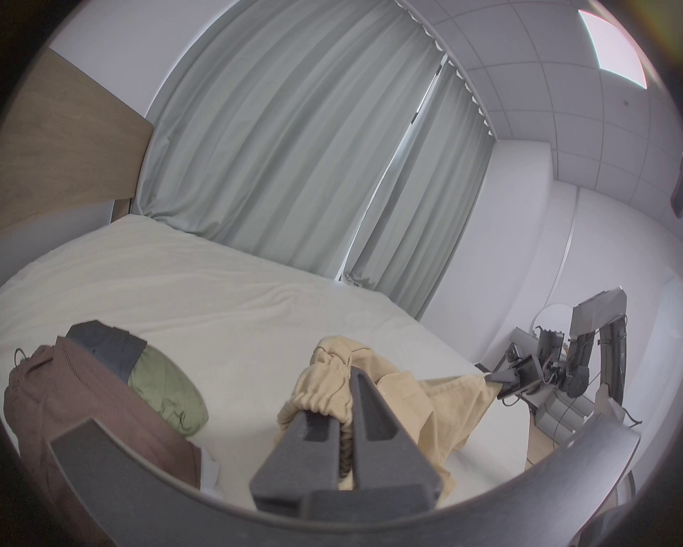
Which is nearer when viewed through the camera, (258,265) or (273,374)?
(273,374)

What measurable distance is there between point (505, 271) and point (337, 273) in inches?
71.92

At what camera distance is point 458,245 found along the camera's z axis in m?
2.001

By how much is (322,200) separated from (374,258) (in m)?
0.636

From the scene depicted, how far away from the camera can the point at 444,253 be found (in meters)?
1.926

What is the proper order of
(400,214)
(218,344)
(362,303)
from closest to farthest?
(218,344) < (362,303) < (400,214)

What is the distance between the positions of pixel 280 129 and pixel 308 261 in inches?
34.14

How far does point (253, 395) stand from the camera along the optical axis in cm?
28.0

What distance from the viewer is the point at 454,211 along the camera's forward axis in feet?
5.730

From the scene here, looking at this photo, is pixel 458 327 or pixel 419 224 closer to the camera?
pixel 419 224

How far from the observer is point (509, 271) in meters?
1.564

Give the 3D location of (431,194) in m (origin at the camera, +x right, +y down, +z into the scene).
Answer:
(0.840, -0.738, 1.536)

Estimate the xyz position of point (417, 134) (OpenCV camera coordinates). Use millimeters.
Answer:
(629, -1148, 1229)

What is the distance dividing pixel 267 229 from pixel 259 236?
0.225ft

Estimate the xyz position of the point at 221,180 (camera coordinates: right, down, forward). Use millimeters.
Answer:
(-643, -502, 823)

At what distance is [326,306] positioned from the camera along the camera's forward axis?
2.773ft

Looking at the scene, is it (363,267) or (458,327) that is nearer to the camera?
(363,267)

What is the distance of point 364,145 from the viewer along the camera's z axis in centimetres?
110.0

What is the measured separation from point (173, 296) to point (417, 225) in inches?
69.23

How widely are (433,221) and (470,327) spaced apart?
4.090ft

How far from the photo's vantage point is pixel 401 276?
1.818 metres

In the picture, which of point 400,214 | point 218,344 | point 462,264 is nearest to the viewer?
point 218,344

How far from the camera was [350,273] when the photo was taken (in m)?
1.523
